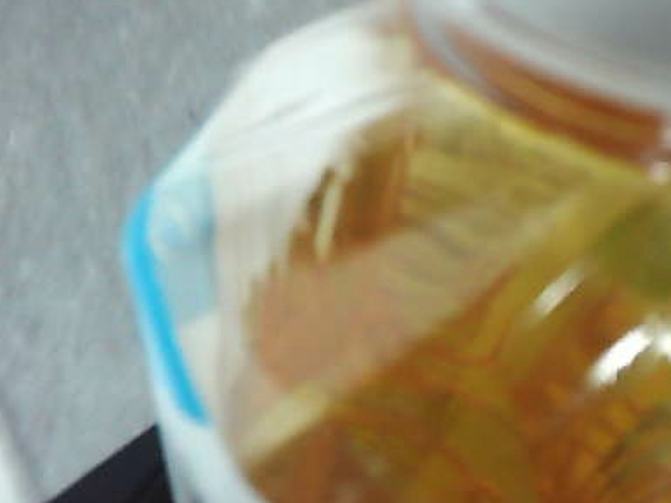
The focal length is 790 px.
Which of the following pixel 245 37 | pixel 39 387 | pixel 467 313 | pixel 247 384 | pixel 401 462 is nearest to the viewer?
pixel 401 462

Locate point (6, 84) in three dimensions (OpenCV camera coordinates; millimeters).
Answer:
(-226, -116, 563)

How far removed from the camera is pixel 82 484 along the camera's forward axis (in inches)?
3.71

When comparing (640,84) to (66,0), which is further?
(66,0)

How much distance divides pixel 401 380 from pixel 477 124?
105 millimetres

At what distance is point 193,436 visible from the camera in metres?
0.11

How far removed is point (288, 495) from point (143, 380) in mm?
425

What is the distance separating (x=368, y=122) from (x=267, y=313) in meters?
0.08

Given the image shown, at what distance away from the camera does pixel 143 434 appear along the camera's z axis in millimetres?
107

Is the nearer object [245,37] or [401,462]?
[401,462]

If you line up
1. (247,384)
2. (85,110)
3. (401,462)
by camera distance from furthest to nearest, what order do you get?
(85,110) > (247,384) > (401,462)

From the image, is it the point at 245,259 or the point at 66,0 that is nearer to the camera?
the point at 245,259

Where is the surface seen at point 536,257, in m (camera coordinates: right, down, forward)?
(0.043, 0.001, 0.164)

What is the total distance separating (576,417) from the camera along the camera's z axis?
0.11 meters

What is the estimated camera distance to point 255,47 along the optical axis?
1.276ft

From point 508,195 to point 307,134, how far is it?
0.05 meters

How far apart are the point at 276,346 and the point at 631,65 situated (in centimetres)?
12.6

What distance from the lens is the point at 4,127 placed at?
570mm

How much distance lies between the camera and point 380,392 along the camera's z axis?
108mm

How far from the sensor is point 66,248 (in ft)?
1.73

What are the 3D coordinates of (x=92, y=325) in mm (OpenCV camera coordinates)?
(-152, 46, 515)

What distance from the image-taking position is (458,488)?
0.08 meters

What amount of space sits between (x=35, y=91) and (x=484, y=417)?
500 mm
